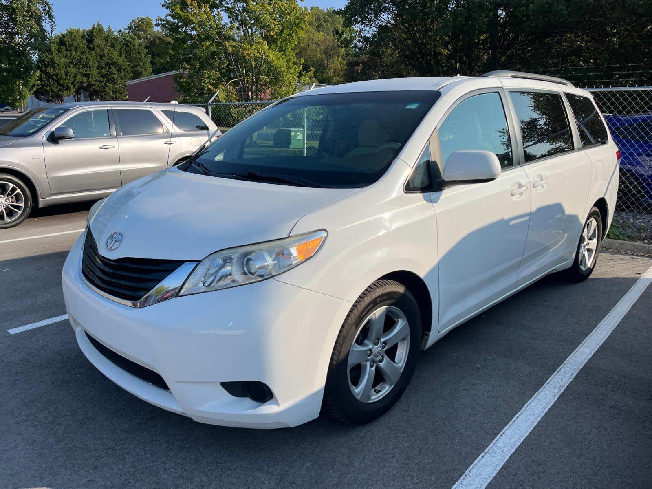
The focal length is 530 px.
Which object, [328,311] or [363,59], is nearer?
[328,311]

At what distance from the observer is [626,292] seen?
16.2 ft

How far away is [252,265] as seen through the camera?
7.41ft

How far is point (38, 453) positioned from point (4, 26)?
22.4 meters

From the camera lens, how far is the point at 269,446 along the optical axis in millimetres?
2623

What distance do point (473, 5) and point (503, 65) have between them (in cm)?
443

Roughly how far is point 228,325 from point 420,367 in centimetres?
170

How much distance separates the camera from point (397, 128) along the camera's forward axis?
3.10 metres

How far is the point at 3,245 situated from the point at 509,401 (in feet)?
19.7

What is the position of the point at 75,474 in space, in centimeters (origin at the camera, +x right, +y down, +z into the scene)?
(-113, 104, 238)

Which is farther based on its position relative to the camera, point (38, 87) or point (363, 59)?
point (38, 87)

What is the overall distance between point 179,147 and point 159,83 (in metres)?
48.7

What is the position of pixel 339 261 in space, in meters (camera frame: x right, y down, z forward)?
(0.06, 0.07, 2.38)

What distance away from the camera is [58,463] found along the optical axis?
2.44 meters

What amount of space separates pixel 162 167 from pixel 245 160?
5701 millimetres

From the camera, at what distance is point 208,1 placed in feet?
107

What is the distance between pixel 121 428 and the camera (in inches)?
107

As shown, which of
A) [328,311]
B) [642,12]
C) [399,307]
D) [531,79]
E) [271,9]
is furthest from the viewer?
[271,9]

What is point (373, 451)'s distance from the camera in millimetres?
2578

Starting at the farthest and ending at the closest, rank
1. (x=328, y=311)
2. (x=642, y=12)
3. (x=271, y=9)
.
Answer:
(x=271, y=9)
(x=642, y=12)
(x=328, y=311)

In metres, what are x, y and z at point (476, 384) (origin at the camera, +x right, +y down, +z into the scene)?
(0.93, 0.86, 3.24)

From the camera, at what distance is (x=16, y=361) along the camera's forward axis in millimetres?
3391

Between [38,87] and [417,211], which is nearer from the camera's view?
[417,211]
